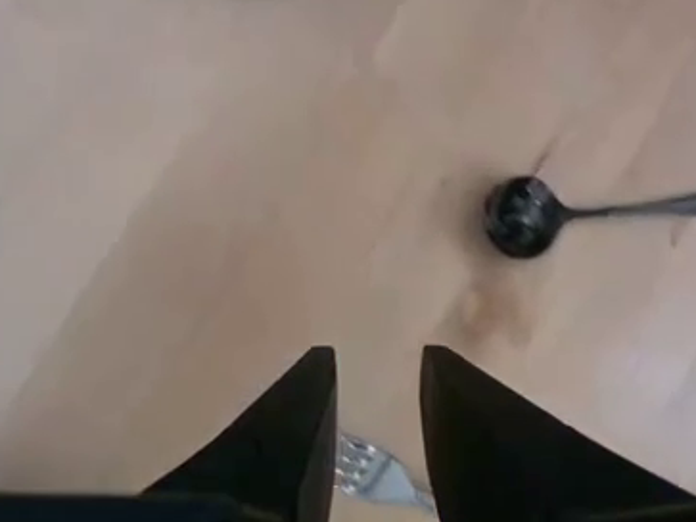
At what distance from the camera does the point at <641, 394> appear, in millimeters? That's 327 millimeters.
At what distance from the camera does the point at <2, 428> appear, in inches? It's 9.0 inches away.
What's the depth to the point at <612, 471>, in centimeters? Somewhere near 6.6 centimeters.
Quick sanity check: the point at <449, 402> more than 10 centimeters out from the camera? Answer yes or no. No.
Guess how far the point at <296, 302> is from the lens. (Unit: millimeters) Its depth is about 267 millimeters.
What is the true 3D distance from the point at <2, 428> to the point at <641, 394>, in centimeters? I'd say 30.0 centimeters.
